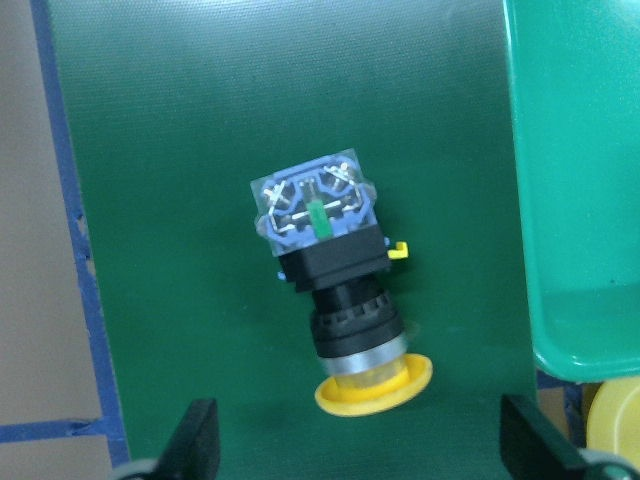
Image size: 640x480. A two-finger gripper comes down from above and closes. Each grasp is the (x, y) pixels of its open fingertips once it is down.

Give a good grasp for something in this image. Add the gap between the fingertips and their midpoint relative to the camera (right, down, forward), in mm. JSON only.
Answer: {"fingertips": [[263, 299], [420, 253]], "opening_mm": 54, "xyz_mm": [6, 12, 155]}

